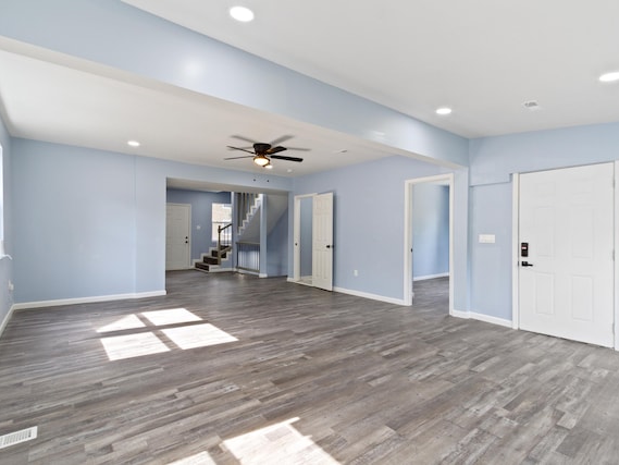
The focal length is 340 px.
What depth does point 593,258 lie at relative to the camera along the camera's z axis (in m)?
4.07

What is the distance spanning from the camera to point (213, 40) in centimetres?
254

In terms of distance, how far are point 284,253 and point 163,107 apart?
659cm

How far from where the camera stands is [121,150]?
607 cm

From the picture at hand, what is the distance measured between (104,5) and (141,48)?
279 mm

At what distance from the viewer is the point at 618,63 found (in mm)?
2691

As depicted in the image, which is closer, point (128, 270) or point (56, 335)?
point (56, 335)

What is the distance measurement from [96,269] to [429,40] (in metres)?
6.15

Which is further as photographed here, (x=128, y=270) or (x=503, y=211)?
(x=128, y=270)

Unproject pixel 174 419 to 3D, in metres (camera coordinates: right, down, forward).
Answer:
(-0.92, 1.27, 2.32)

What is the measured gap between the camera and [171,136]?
5060 mm

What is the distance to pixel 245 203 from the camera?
11.0m

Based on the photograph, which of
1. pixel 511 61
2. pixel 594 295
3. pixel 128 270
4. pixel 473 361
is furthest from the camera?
pixel 128 270

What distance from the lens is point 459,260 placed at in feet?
17.3

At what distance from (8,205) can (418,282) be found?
8264 millimetres

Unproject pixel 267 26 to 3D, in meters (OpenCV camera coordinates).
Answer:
(-0.29, -1.43, 2.37)

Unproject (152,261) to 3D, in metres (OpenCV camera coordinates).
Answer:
(-3.01, 0.56, 6.56)

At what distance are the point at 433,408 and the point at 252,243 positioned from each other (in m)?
8.22

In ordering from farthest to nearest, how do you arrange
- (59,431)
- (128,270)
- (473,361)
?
(128,270)
(473,361)
(59,431)

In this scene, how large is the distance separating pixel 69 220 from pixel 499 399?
6581 millimetres

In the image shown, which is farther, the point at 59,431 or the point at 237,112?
the point at 237,112

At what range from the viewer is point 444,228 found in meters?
9.87

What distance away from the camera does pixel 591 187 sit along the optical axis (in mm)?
4089
